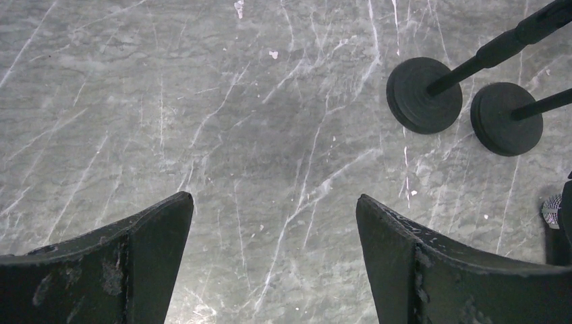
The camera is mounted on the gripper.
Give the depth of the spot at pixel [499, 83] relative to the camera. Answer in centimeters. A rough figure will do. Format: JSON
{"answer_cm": 42}
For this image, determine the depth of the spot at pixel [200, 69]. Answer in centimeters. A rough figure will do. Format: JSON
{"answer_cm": 36}
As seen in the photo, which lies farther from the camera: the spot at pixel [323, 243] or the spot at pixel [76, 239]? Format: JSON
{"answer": "spot at pixel [323, 243]"}
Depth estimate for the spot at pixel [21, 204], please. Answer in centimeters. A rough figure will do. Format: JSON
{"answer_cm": 31}
